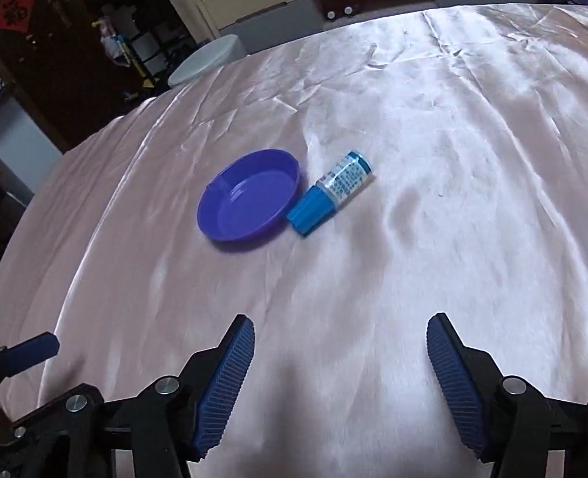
### Which one is closer to the lens, the blue tube at (332, 192) or the spot at pixel (416, 291), in this image?
The spot at pixel (416, 291)

### Compared with the spot at pixel (485, 273), is the purple dish at (250, 201) farther from the camera? Yes or no?
Yes

### Between the purple dish at (250, 201) and the spot at pixel (508, 204), how far is it (inches)?
Roughly 6.4 in

